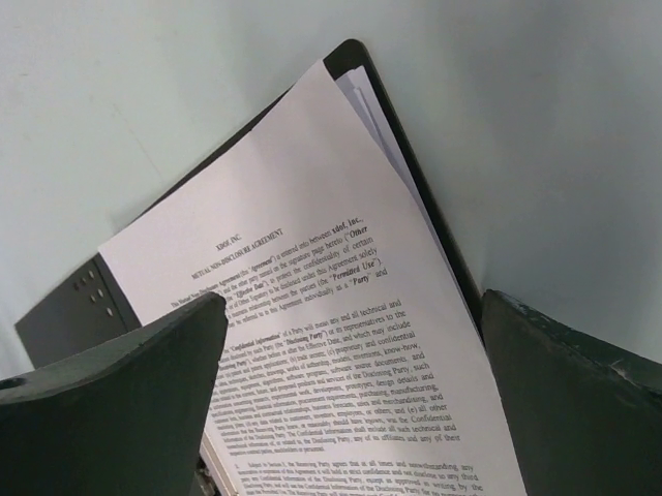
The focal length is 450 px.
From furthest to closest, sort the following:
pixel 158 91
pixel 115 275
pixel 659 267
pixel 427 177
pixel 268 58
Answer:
1. pixel 115 275
2. pixel 158 91
3. pixel 268 58
4. pixel 427 177
5. pixel 659 267

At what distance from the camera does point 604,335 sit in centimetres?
12.5

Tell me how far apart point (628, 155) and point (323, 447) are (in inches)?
7.16

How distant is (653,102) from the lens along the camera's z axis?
0.339 ft

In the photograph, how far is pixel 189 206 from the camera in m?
0.229

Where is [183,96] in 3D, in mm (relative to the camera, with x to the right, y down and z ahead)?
(-68, -70, 208)

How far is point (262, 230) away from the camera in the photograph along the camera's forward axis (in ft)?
0.659

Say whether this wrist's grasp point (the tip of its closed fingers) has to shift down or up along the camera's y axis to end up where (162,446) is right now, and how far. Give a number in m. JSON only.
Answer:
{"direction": "down", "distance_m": 0.028}

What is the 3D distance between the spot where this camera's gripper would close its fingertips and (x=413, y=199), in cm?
4.0

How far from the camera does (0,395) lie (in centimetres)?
6.5

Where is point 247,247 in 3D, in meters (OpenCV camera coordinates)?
(-0.038, 0.000, 0.210)

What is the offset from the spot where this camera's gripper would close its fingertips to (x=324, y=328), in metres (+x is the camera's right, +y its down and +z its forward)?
(-0.011, 0.017, 0.045)

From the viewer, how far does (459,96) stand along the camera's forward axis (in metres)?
0.132

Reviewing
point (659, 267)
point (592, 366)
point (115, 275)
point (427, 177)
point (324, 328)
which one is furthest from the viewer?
point (115, 275)

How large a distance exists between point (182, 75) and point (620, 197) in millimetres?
183

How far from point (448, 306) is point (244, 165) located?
10.6 centimetres

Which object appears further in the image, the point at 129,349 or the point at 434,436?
the point at 434,436

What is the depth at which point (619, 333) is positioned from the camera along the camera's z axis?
122mm

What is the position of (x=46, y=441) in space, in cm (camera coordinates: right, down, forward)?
(-4.1, 2.8, 6.5)

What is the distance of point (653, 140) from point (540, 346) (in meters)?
0.059

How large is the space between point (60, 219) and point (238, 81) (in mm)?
218

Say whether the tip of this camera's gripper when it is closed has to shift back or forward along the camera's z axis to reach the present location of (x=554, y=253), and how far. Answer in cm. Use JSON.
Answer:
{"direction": "back", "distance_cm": 2.2}

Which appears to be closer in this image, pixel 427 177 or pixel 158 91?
pixel 427 177

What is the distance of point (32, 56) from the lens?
28.7cm

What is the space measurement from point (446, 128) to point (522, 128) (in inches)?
0.91

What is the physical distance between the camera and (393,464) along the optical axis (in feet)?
0.627

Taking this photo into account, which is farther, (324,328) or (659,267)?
(324,328)
